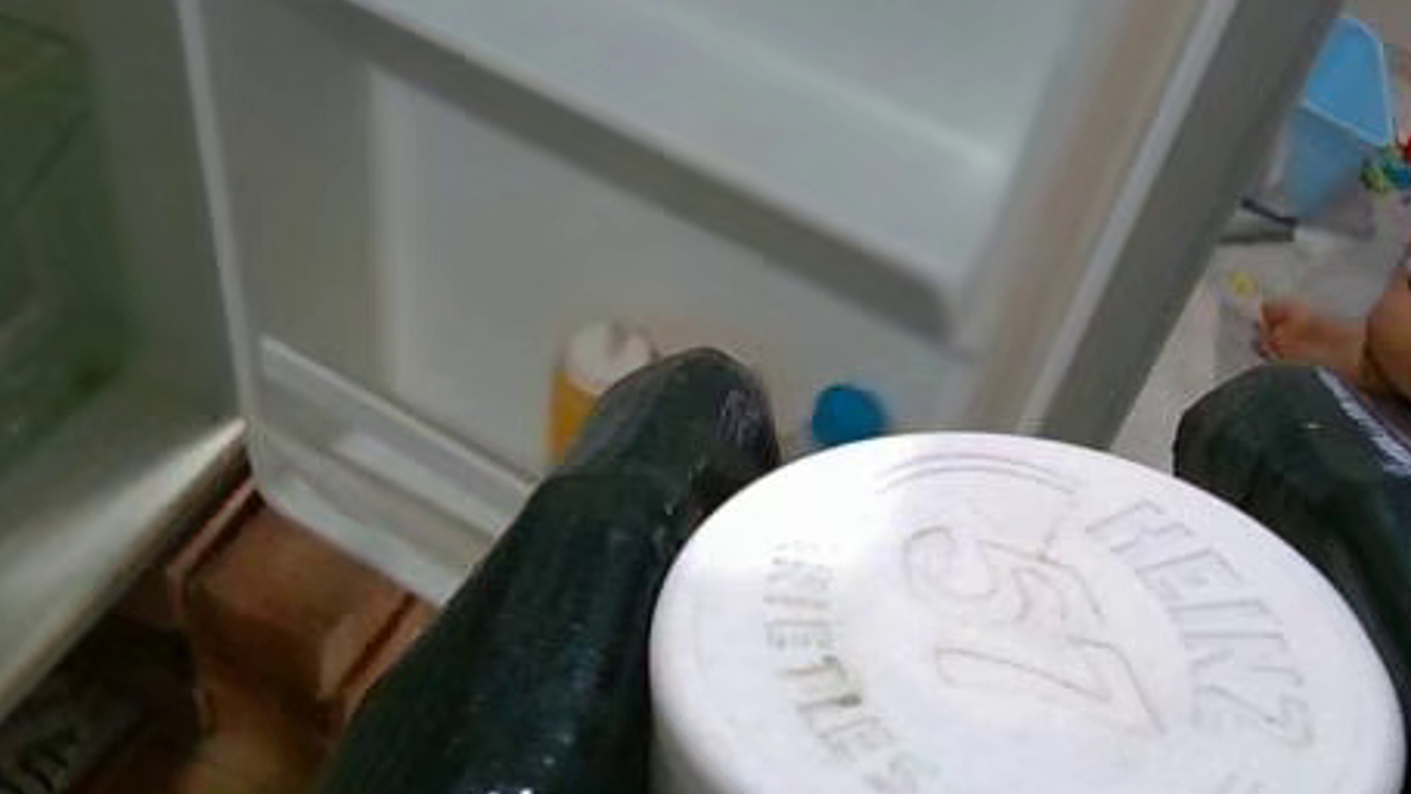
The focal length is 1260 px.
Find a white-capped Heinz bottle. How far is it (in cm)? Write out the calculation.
Location: (1028, 724)
Endpoints: (652, 772), (1406, 772)
Size in the image = 1406 - 652 = 754 px
Actual size ≈ 3.6 cm
Depth = focal length × actual size / size in the image = 1260 × 3.6 / 754 = 6.0 cm
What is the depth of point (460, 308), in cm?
61.9
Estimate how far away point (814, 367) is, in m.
0.504
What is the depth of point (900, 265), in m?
0.421
